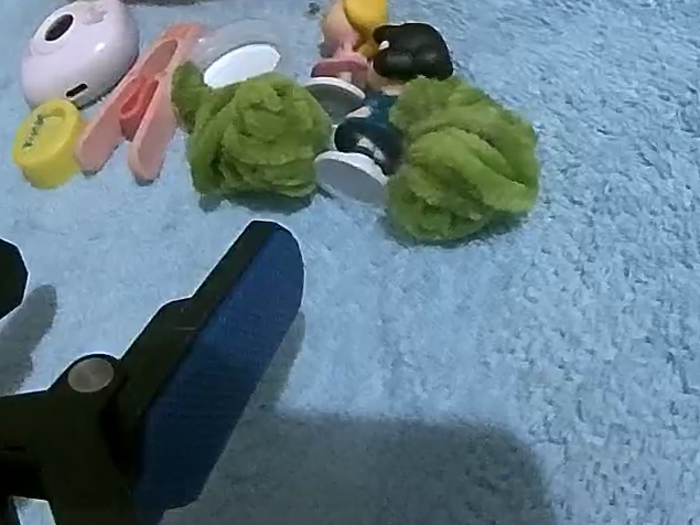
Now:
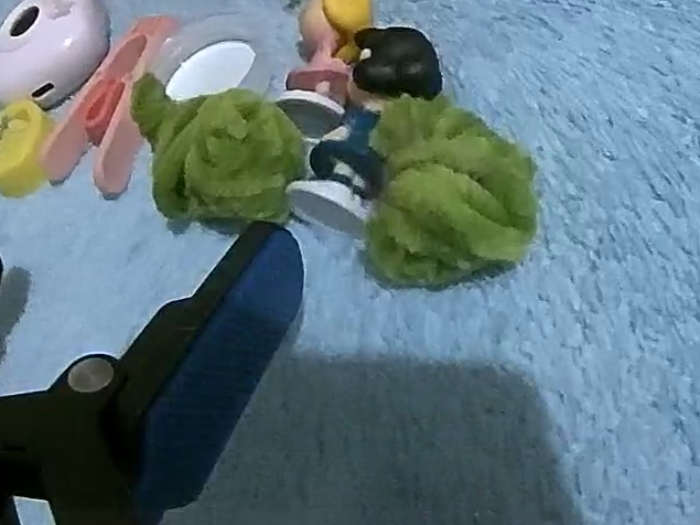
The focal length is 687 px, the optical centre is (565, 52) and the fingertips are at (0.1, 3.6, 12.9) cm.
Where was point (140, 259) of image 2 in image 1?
[175, 236]
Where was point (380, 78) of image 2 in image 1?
[398, 66]
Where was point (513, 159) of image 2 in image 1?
[518, 127]
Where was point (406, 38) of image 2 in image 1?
[421, 32]
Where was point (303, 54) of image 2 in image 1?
[325, 53]
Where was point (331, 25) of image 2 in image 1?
[351, 25]
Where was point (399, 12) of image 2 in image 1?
[413, 15]
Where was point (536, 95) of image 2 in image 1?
[537, 83]
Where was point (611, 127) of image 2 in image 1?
[604, 107]
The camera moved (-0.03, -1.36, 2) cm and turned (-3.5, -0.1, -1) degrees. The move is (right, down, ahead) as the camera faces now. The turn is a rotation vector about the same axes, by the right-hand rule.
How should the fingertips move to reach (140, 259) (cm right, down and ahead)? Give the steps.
In image 1: (175, 236)
Lens distortion: too large to triangulate
Estimated depth ≈ 13.6 cm
Right of the camera ≈ -10.2 cm
Down from the camera ≈ 5.0 cm
Offset = (right, down, depth) - fingertips = (-10.2, 5.0, 13.6) - (0.1, 3.6, 12.9) = (-10.3, 1.4, 0.7) cm
Is that point where the fingertips would close? no
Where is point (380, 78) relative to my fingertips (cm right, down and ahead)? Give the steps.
In image 1: (398, 66)
Lens distortion: small
Without the rotation = (398, 66) rotated by (3.5, 0.1, 1) degrees = (399, 21)
Parallax in y = 21 - 78 = -57 px
Pixels from centre = 21 - 52 = -31 px
Depth = (focal length · move down - pixels from centre · move ahead) / parallax = (687 · (-1.36) - (-31) · 2) / (-57) = (-934.32 - (-62)) / (-57) = -872.32 / (-57) = 15.3 cm
Right of the camera = (x - centre x) · depth / focal length = (380 - 565) · 15.3 / 687 = -4.1 cm
Down from the camera = (y - centre y) · depth / focal length = (78 - 52) · 15.3 / 687 = 0.6 cm
Offset = (right, down, depth) - fingertips = (-4.1, 0.6, 15.3) - (0.1, 3.6, 12.9) = (-4.2, -3.0, 2.4) cm
Is that point where the fingertips would close? no
